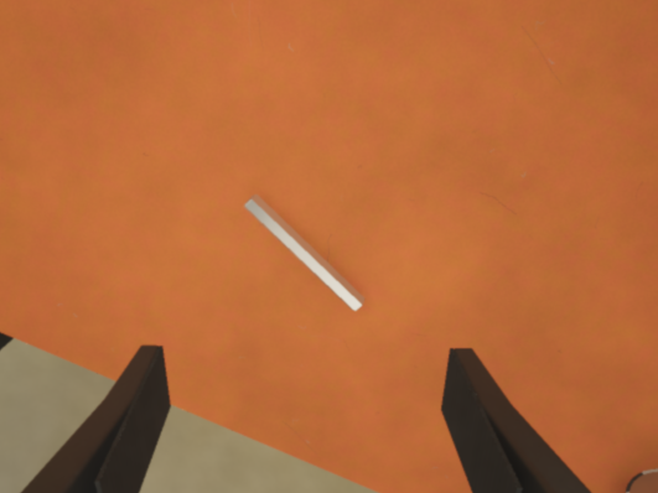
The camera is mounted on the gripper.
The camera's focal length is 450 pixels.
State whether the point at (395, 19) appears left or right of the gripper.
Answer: right
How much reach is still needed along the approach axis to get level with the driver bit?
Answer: 61 mm
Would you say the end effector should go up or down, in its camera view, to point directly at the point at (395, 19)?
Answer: up
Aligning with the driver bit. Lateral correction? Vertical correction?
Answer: left: 0 mm / up: 10 mm
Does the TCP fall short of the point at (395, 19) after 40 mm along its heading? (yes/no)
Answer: yes
